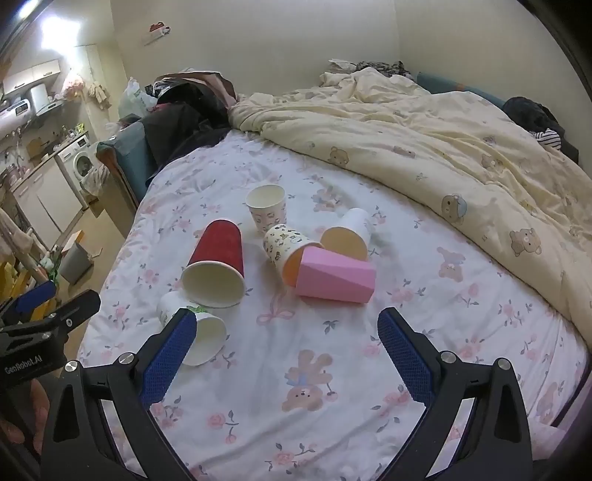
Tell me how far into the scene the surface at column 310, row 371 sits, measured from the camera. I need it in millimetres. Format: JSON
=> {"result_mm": 229}
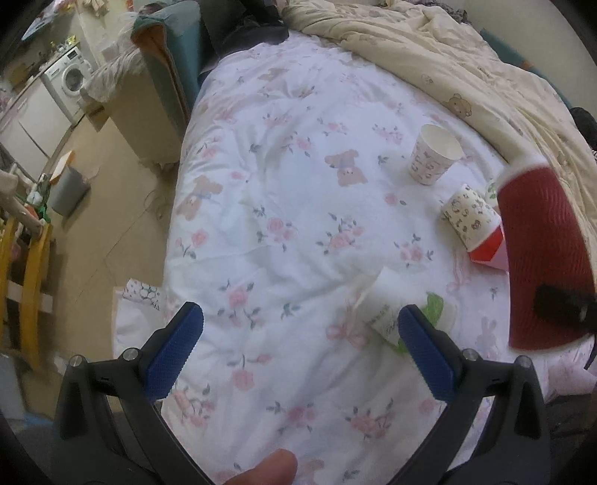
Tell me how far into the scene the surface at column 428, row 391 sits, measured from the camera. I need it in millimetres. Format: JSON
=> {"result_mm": 186}
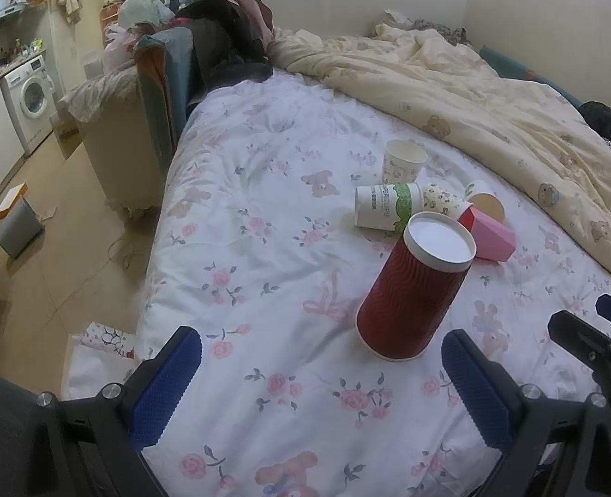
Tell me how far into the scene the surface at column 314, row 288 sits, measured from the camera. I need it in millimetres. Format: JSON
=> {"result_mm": 309}
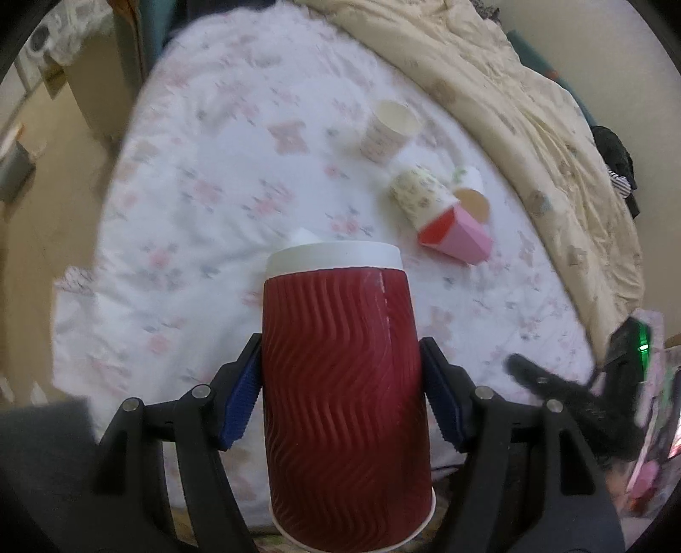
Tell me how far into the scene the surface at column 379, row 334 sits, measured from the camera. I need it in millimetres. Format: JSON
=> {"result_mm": 83}
